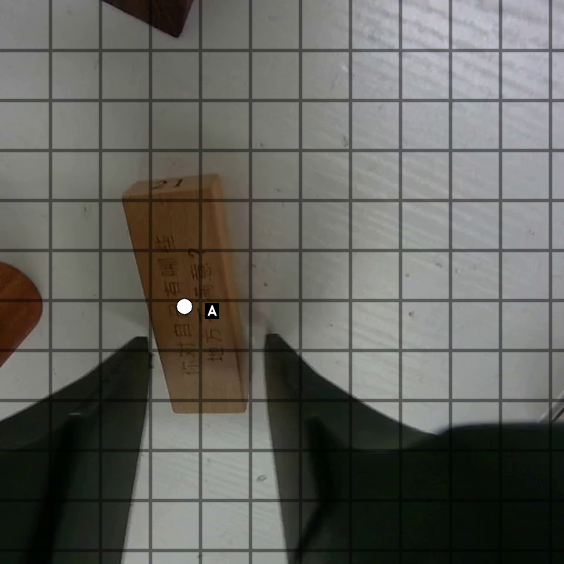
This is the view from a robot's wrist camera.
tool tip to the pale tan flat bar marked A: 2.2 cm
